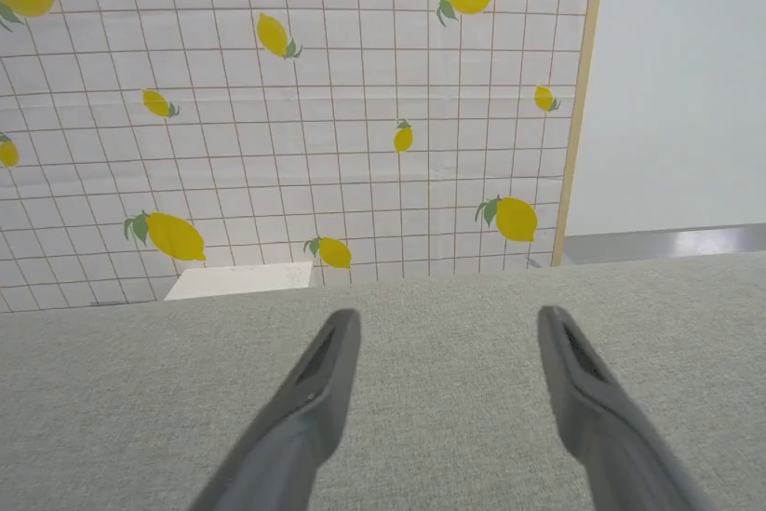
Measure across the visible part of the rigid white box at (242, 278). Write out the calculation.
Physical size ≈ 23.1 cm
Endpoints: (174, 285), (312, 272)
Size in the image = √((312 − 174)² + (285 − 272)²) = 139 px
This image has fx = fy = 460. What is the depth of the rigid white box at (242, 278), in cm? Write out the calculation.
Distance from the camera = focal length × physical size / size in the image = 460 × 23.1 / 139 = 76.4 cm
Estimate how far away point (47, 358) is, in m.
0.244
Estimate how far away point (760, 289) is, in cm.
30.9
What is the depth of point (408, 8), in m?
0.655
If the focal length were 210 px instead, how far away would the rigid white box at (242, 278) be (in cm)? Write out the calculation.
Distance from the camera = focal length × physical size / size in the image = 210 × 23.1 / 139 = 34.9 cm
